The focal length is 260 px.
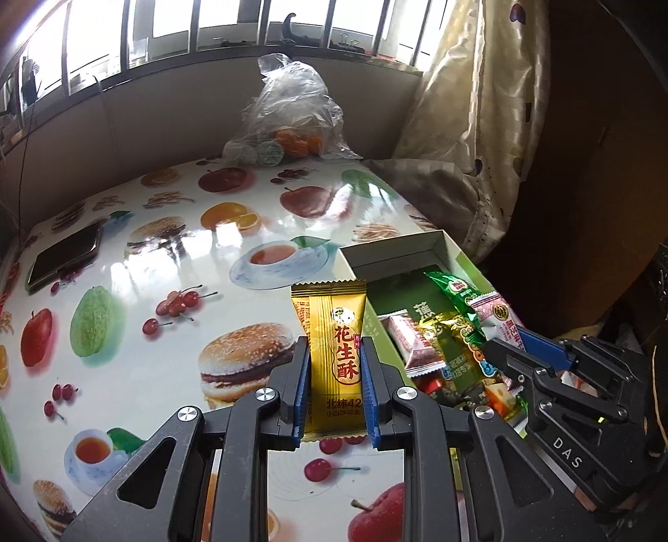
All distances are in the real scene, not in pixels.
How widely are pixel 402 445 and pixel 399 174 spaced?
630 millimetres

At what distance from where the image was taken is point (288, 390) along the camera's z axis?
80 millimetres

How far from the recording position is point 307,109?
343mm

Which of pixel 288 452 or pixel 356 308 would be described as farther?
pixel 288 452

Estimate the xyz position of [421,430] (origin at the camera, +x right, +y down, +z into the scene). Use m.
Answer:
(0.025, 0.043, 0.061)

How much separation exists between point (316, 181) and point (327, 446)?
14.34 inches

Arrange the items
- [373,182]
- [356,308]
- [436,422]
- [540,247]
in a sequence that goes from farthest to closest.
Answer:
[540,247]
[373,182]
[356,308]
[436,422]

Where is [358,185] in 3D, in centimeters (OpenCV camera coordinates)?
(4.2, -15.4, 39.8)

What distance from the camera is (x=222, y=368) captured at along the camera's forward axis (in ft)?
0.63

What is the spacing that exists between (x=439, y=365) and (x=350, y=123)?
0.59 m

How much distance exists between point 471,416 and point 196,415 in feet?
0.28

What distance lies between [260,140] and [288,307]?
30.9cm

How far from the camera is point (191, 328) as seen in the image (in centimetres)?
20.8

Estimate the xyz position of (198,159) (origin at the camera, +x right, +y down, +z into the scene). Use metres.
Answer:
(-0.258, -0.232, 0.408)

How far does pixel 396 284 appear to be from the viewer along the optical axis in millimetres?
272

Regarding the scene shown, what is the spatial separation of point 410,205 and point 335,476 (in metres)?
0.38

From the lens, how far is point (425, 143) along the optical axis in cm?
60.8

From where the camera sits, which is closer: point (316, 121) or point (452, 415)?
point (452, 415)

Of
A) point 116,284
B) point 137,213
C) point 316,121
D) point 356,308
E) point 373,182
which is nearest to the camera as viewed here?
point 356,308

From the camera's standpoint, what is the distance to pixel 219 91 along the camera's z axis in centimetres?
36.0

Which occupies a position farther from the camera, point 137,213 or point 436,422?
point 137,213

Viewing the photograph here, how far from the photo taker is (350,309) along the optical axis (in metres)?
0.12

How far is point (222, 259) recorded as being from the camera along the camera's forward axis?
265 millimetres
